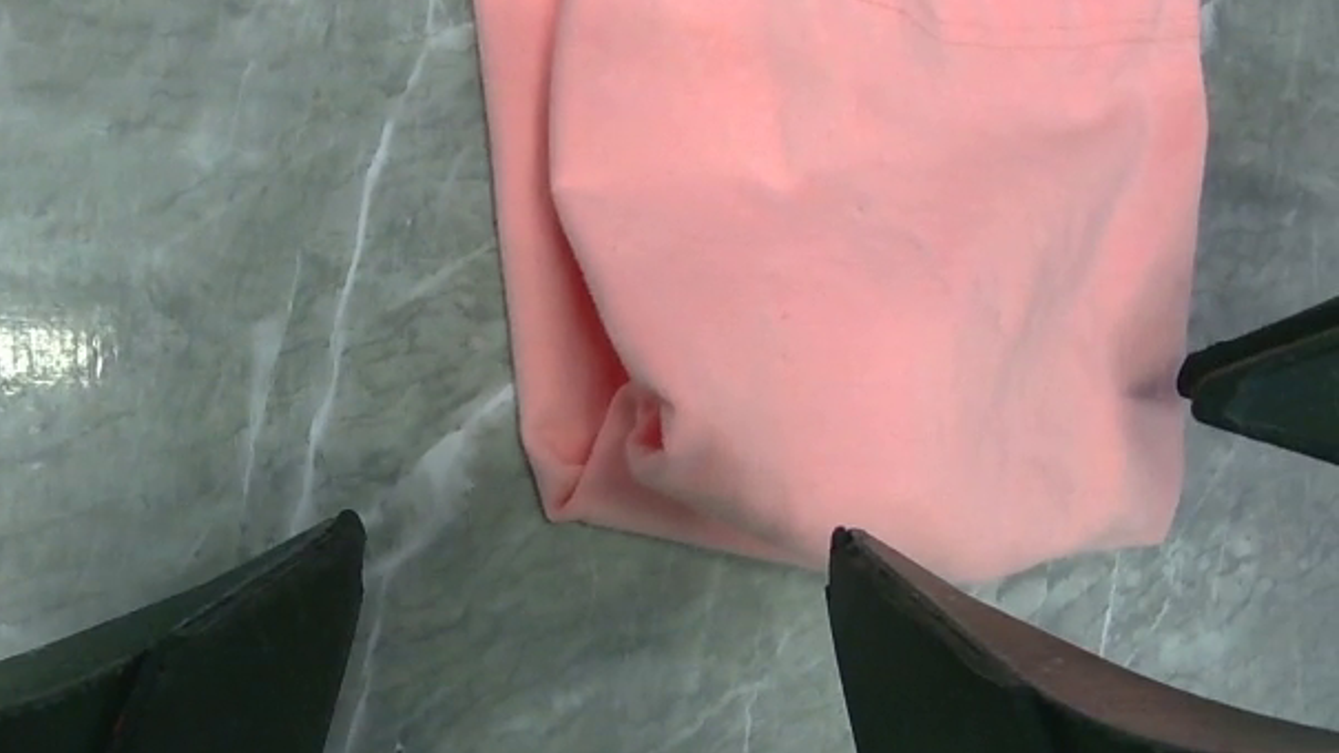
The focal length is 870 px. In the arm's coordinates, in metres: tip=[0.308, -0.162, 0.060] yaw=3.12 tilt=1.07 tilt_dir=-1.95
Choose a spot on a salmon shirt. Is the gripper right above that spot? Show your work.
Salmon shirt: at (875, 258)
Going straight down, the gripper lands at: (482, 535)
Error right in the image ≈ 0.088 m
Error up in the image ≈ 0.068 m
Image right, in the arm's axes = (cos(yaw), sin(yaw)) = (cos(3.12), sin(3.12)) = (-1.000, 0.022)
Image up, in the arm's axes = (-sin(yaw), cos(yaw)) = (-0.022, -1.000)
Move = error right · image right + error up · image up = 0.088 · (-1.000, 0.022) + 0.068 · (-0.022, -1.000) = (-0.089, -0.066) m
New position = tip + move = (0.308, -0.162) + (-0.089, -0.066) = (0.219, -0.228) m
Distance to move = √((-0.089)² + (-0.066)²) = 0.111 m
Lined up (within 0.02 m)? 0.111 ≥ 0.02, so no
